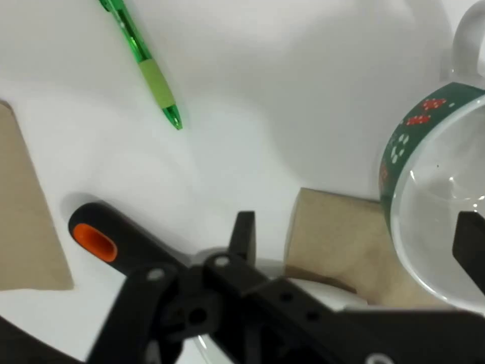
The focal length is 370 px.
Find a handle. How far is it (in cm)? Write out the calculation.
Position in the image: (107, 234)
Opposite edges: (111, 265), (138, 226)
Span in pixels = √((138 - 111)² + (265 - 226)²) = 47 px
Physical span ≈ 3.3 cm
Distance = focal length · physical span / span in pixels = 370 · 3.3 / 47 = 26.0 cm
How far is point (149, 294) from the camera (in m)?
0.10
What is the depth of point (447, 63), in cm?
22.7
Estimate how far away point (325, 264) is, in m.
0.28
